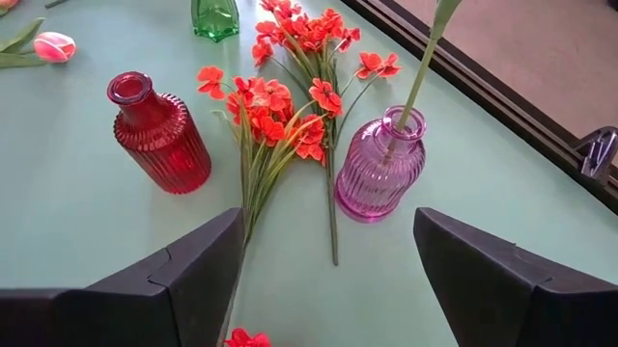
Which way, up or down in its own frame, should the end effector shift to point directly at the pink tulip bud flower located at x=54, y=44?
up
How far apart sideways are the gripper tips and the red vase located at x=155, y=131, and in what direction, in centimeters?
left 12.8
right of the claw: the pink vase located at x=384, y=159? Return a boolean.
True
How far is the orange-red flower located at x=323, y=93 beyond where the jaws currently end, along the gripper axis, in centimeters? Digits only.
23.7
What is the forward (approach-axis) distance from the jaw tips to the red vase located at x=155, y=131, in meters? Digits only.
0.141
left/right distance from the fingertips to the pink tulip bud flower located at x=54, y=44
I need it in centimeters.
left 31.1
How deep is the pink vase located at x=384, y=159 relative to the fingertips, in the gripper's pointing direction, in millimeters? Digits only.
129
